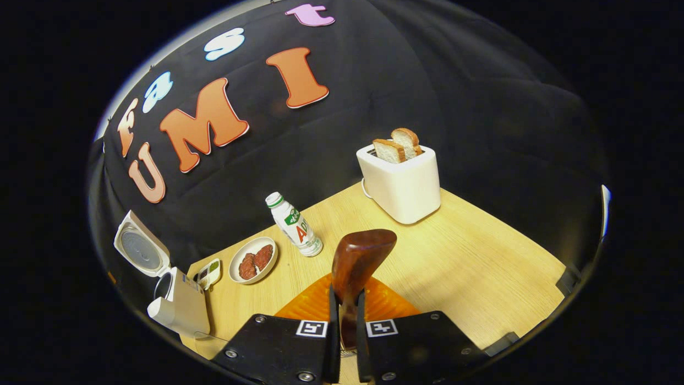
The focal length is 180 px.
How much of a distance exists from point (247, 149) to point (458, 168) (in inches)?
35.45

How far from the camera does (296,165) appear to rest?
629mm

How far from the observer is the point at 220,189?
0.586m

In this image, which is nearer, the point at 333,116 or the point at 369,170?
the point at 369,170

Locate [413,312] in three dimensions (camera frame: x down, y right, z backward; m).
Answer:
(0.080, 0.042, -0.075)

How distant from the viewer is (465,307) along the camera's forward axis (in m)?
0.157

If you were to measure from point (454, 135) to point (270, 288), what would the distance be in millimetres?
901

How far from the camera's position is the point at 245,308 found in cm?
29.8

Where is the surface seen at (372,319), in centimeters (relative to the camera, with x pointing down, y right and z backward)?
(8.0, 1.6, -7.2)

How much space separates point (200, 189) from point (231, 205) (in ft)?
0.550

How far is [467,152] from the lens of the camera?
1.943 ft

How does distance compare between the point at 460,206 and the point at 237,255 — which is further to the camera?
the point at 237,255

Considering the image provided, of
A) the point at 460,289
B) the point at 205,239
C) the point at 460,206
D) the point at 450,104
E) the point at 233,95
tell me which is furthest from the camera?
the point at 205,239

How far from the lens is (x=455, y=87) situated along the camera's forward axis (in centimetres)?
45.2

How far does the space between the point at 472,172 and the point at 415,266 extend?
61.0 centimetres

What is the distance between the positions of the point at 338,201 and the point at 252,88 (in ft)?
1.873

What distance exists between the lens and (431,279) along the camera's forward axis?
236mm

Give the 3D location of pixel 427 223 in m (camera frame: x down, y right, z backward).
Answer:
(0.079, 0.191, -0.355)

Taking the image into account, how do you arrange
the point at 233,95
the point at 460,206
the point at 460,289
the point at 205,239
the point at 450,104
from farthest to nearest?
1. the point at 205,239
2. the point at 450,104
3. the point at 233,95
4. the point at 460,206
5. the point at 460,289

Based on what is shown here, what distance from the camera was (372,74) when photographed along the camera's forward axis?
533mm

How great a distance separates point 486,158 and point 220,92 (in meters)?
1.058

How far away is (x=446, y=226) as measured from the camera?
0.322m

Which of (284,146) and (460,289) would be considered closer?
(460,289)
